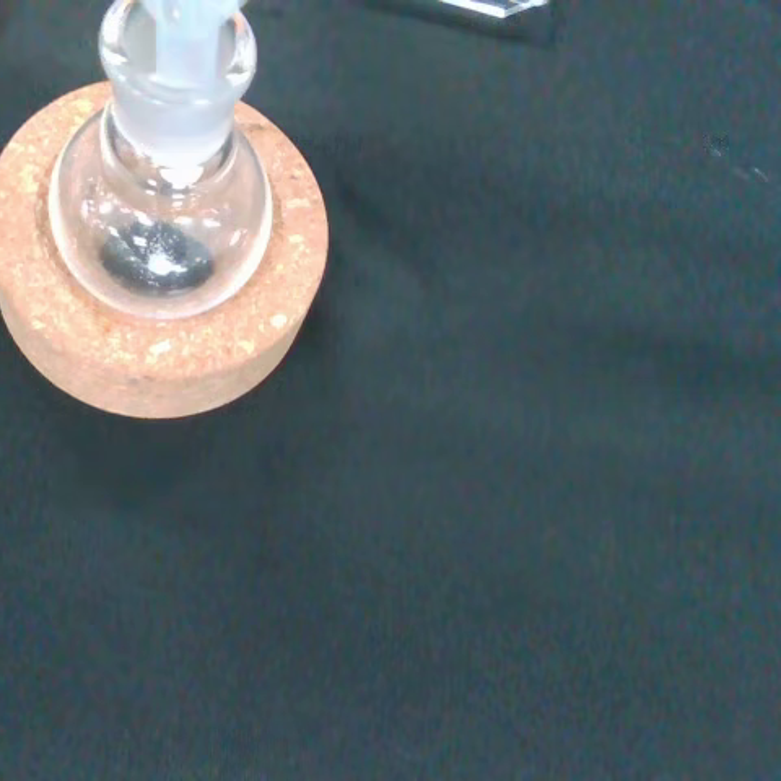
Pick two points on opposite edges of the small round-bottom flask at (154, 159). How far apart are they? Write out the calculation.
Actual span ≈ 4.3 cm
Endpoints: (59, 159), (257, 159)
Span in pixels = 257 − 59 = 198 px
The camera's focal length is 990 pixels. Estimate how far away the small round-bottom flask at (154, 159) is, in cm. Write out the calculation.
Depth = focal length × actual span / span in pixels = 990 × 4.3 / 198 = 21.5 cm
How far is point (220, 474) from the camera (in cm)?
23.9
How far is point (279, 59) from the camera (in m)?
0.28
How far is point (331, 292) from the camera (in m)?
0.26
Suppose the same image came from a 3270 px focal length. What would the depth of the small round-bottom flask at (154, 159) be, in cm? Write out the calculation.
Depth = focal length × actual span / span in pixels = 3270 × 4.3 / 198 = 71.0 cm
